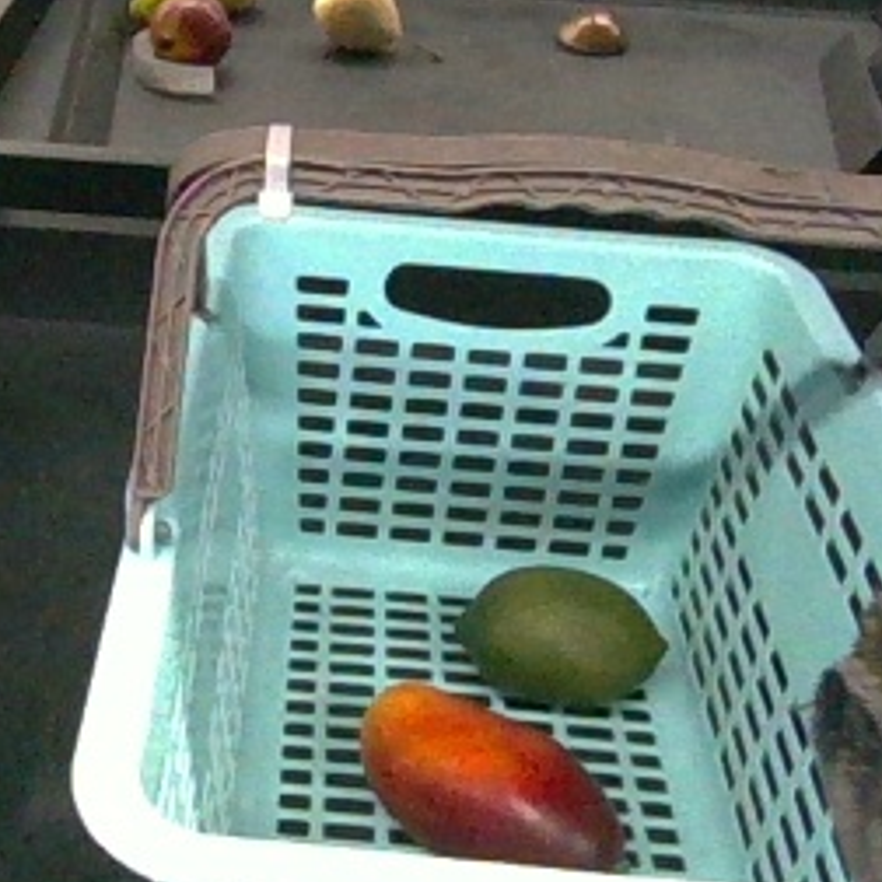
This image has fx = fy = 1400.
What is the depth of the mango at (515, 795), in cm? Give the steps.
True span ≈ 10.6 cm
Edges: (362, 744), (624, 832)
Span in pixels = √((624 - 362)² + (832 - 744)²) = 276 px
Distance from the camera = focal length × true span / span in pixels = 1400 × 10.6 / 276 = 53.8 cm
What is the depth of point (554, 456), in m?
0.694
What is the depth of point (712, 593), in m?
0.643
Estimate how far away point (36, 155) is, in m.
1.014
